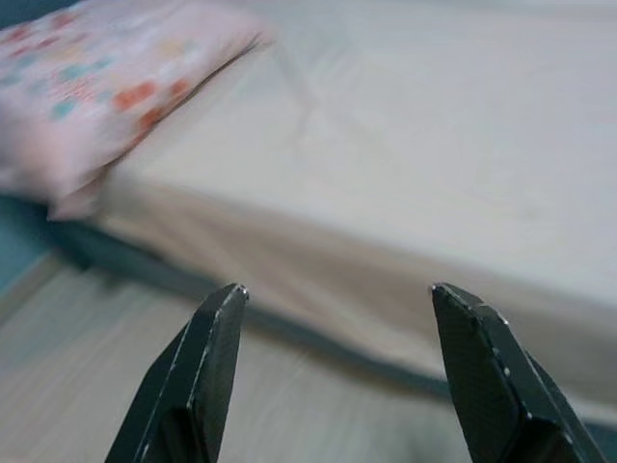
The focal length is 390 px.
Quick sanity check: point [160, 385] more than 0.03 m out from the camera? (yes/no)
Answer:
yes
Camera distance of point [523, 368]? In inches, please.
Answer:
2.9
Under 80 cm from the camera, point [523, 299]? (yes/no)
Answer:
yes
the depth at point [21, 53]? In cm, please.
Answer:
65.2
